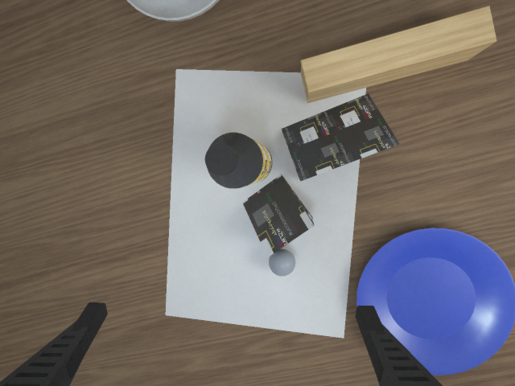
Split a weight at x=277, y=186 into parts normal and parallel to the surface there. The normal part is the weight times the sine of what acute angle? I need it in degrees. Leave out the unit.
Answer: 47
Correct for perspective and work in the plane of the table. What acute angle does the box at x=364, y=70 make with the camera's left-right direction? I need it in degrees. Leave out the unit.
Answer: 14
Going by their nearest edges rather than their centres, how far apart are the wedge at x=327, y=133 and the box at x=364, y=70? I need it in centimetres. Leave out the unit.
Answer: 0.9
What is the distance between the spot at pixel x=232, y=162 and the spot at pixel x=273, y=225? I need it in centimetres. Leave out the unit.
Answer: 17.1
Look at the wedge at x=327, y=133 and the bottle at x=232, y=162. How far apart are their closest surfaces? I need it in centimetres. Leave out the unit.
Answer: 2.8
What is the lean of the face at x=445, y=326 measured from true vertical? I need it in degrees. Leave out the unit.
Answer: 90
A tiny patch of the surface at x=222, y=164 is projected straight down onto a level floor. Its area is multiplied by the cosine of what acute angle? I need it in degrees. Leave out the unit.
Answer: 0
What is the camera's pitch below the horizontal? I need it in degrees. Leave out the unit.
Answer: 81
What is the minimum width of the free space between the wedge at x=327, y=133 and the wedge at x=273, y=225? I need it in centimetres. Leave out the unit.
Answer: 1.8
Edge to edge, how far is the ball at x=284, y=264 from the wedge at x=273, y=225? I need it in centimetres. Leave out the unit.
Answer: 0.7
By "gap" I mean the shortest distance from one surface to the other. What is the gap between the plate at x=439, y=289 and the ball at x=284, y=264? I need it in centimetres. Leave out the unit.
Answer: 9.4
